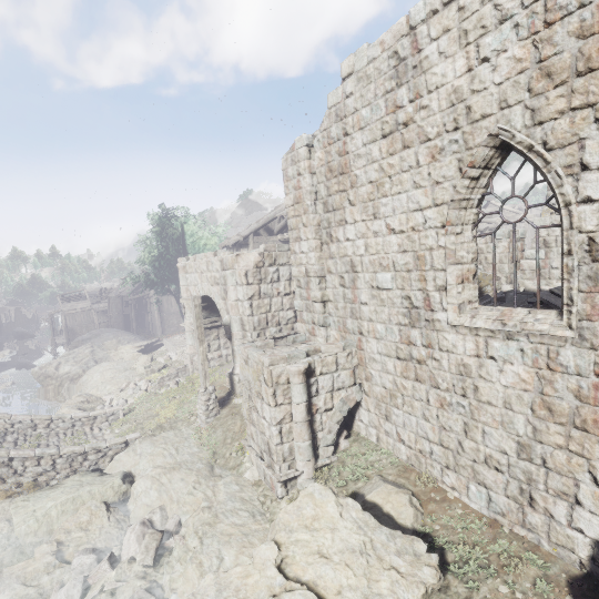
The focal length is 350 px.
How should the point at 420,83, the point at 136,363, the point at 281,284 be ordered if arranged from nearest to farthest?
the point at 420,83 → the point at 281,284 → the point at 136,363

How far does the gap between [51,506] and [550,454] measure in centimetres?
1228

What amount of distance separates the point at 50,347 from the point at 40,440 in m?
55.6

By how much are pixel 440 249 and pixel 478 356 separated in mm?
2195

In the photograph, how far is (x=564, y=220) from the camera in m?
5.53

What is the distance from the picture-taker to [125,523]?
30.6ft

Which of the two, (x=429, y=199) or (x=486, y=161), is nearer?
(x=486, y=161)

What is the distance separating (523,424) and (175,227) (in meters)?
34.1

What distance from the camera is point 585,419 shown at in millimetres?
5503

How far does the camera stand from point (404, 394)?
27.8 feet

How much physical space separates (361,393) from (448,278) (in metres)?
4.09

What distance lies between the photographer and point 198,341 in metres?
13.1

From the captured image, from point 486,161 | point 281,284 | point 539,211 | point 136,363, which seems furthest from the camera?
point 539,211

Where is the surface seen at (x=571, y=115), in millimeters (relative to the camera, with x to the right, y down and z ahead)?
(3732, -2514, 5305)

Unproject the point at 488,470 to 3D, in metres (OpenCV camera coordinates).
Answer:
(3.55, 3.25, 6.79)

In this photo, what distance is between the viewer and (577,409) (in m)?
5.58

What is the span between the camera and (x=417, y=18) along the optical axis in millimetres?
7106

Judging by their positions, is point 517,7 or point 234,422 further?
point 234,422

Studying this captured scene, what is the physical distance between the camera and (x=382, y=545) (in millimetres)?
5312

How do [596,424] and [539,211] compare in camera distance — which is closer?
[596,424]

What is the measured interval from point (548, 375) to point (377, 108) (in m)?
6.30

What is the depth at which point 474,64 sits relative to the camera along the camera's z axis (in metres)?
6.36

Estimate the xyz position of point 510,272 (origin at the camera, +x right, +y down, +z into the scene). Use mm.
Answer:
(8781, -1089, 15560)
